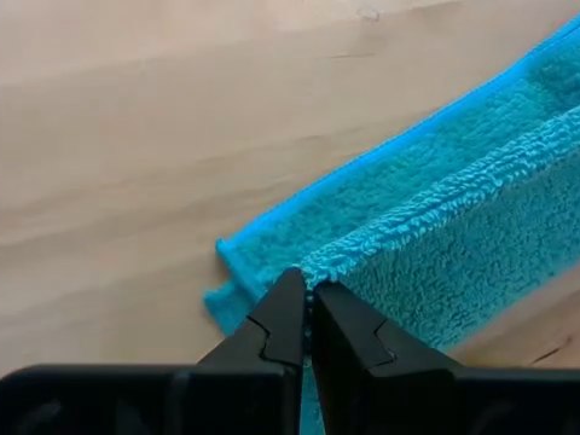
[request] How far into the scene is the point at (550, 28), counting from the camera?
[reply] 7.1 inches
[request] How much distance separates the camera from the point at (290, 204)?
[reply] 5.9 inches
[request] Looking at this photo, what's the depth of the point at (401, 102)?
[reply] 6.5 inches
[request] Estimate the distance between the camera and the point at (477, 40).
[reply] 6.9 inches
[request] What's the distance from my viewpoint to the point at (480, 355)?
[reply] 6.1 inches
